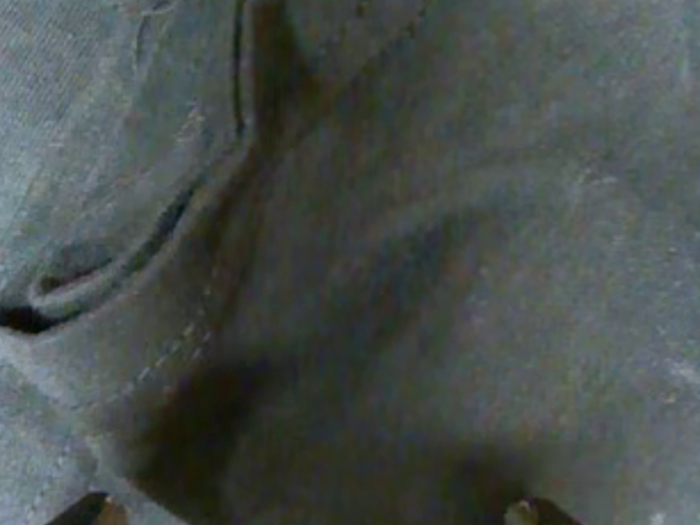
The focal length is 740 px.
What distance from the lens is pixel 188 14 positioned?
3.77 inches

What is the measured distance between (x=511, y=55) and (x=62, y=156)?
0.205ft

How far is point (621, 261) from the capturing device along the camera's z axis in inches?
4.22

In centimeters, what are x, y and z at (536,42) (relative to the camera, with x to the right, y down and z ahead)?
(2.4, -2.9, 9.9)

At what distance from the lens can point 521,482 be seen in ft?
0.36

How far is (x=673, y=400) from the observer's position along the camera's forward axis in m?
0.11

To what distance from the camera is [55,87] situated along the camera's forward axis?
0.10 meters

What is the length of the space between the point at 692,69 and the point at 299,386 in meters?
0.07

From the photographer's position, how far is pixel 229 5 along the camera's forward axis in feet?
0.31

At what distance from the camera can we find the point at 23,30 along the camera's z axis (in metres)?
0.10

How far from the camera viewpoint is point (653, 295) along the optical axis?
109 mm

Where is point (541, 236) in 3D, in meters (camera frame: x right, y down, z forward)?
(0.027, -0.004, 0.105)

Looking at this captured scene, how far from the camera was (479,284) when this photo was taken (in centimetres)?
10.5

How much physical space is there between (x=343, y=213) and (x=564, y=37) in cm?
3.7

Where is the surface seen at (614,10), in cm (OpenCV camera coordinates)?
(3.4, -3.3, 9.8)

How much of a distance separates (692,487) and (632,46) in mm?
66

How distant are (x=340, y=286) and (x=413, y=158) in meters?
0.02

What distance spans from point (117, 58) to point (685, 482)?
0.10m
